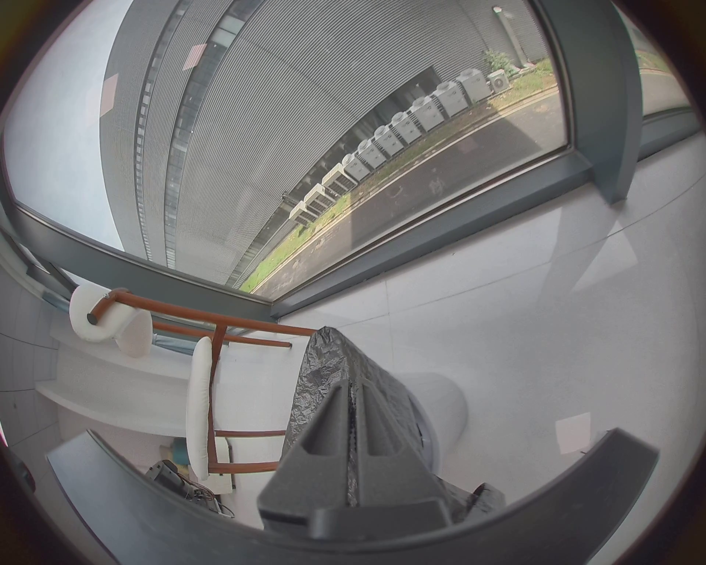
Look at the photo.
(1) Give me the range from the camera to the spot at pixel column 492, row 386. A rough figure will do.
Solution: Roughly 12 inches
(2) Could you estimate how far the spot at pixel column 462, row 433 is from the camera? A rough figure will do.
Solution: Roughly 12 inches
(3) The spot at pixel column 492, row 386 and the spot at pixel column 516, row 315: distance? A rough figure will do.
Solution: Roughly 6 inches
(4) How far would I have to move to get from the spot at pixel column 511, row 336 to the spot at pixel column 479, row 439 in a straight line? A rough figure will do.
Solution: Roughly 9 inches
